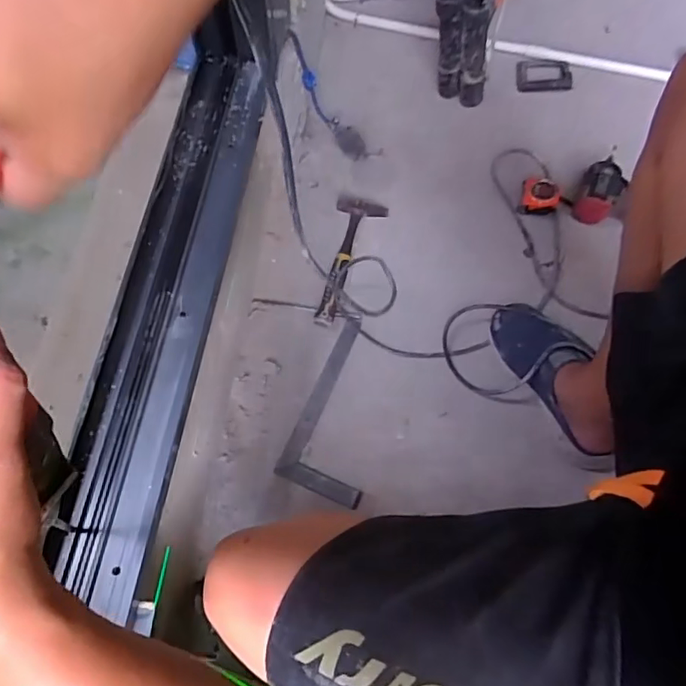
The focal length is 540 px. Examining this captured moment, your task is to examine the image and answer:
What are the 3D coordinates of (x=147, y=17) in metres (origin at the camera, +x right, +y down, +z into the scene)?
(-0.054, -0.089, 0.150)

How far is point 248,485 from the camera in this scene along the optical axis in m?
0.82

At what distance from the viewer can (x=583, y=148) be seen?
1012 millimetres

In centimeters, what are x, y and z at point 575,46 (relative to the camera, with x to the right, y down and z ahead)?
(44.8, -57.3, 111.4)

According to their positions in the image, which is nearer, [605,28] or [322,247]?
[322,247]

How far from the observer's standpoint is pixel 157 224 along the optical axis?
692 millimetres

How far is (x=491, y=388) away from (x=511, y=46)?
67.9 cm

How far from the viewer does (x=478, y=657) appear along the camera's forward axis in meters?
0.43

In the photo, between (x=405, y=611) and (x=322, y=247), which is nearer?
(x=405, y=611)

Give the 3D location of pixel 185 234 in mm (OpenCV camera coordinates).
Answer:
(-204, -140, 697)

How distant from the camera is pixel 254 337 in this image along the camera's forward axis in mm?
913

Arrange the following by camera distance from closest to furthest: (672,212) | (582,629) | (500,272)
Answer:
(582,629), (672,212), (500,272)

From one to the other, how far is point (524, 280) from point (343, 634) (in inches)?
26.93

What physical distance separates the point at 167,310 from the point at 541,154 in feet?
2.44

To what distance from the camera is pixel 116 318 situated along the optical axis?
624 millimetres

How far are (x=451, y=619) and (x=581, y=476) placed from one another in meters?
0.44

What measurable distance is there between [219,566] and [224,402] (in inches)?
14.83

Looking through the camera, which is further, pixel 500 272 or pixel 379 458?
pixel 500 272

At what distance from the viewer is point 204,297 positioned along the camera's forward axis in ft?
2.16

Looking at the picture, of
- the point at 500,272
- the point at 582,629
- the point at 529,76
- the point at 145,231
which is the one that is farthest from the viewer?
the point at 529,76

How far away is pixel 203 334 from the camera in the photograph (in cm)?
63.9

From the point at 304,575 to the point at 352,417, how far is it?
0.41m

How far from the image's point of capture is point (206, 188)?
715mm
